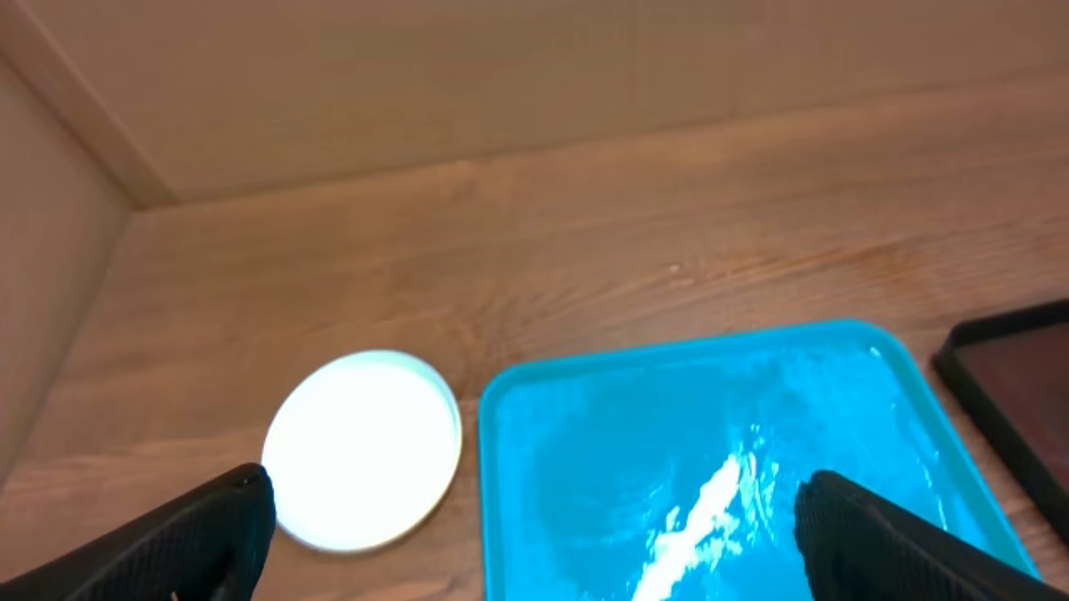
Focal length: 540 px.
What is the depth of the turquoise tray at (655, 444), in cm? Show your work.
Physical size: about 41.5 cm
Edges: (483, 495), (963, 445)
Size in pixels = sqrt((963 - 483)^2 + (495 - 445)^2) = 483 px
Distance from the camera = focal length * physical size / size in pixels = 540 * 41.5 / 483 = 46.4 cm
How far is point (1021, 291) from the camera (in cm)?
55.4
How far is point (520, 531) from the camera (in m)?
0.465
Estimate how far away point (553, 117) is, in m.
0.739
